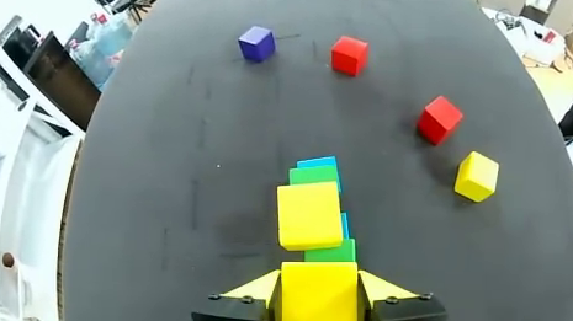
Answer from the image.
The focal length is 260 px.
Input: Width of the stacked yellow cube please. (in m) Roughly is fine. Digits only.
Output: 0.03
Input: what depth is the stacked yellow cube at
(in m) Roughly is fine. Digits only.
Output: 0.13
